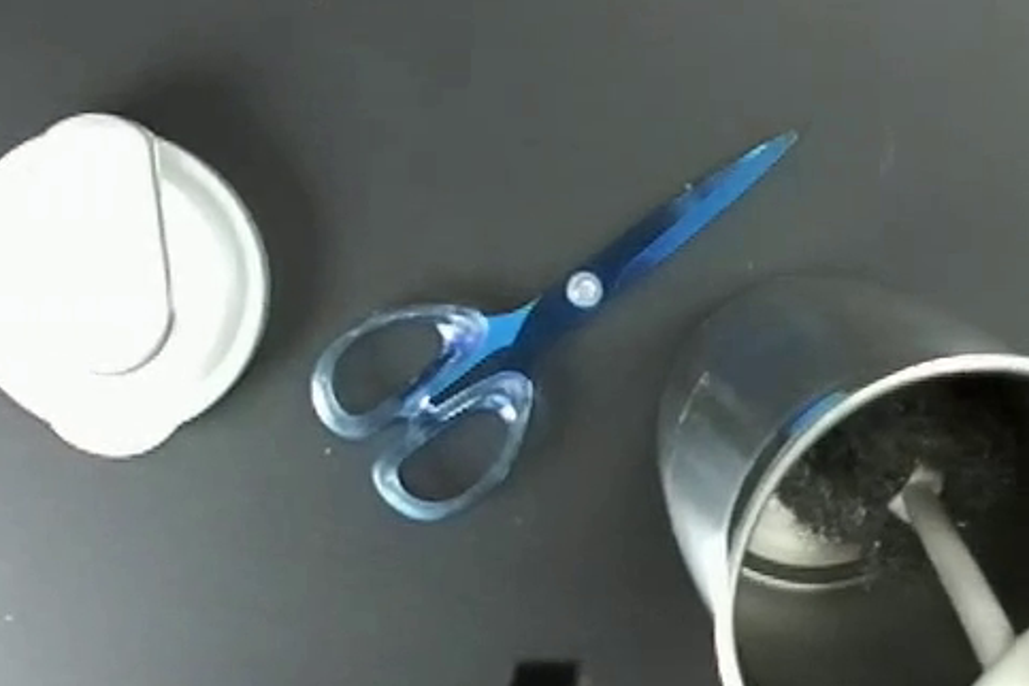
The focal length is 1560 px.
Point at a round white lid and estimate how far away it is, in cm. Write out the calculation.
Position in the image: (107, 252)
Edge pixels: (12, 398), (201, 162)
Span in pixels = √((201 − 12)² + (398 − 162)²) = 302 px
True span ≈ 8.8 cm
Distance from the camera = focal length × true span ÷ span in pixels = 1560 × 8.8 ÷ 302 = 45.5 cm
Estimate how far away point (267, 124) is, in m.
0.453
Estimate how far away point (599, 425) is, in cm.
47.7
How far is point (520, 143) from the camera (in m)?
0.458
